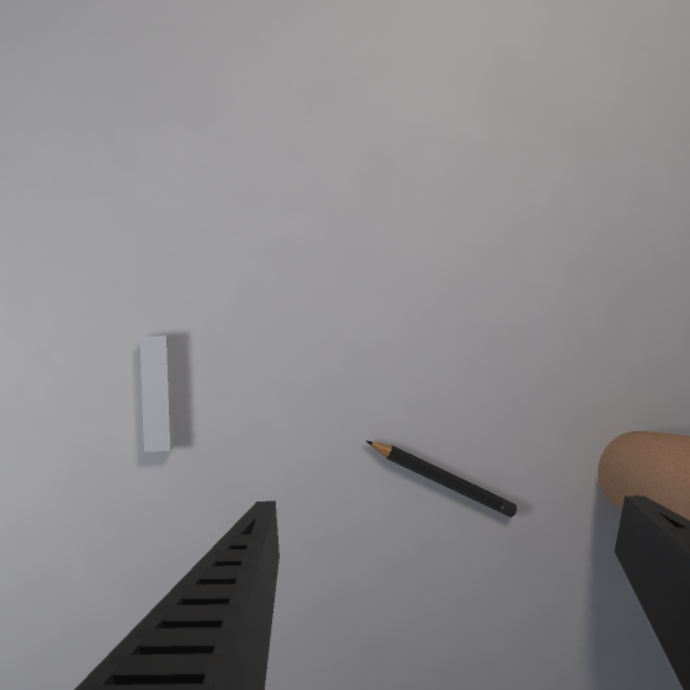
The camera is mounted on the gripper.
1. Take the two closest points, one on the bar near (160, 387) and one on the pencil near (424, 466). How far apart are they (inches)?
Approximately 4.8 inches
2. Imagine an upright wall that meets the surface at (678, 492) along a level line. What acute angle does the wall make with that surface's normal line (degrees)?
Approximately 88°
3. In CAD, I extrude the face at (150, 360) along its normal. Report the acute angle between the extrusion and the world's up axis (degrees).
Approximately 0°
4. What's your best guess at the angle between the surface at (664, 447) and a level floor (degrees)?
Approximately 86°
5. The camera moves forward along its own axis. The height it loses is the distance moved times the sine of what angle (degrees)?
Approximately 84°
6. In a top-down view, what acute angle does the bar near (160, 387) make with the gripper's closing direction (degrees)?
Approximately 89°
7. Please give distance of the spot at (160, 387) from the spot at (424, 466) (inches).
Approximately 6.8 inches
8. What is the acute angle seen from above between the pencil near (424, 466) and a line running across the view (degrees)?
Approximately 26°
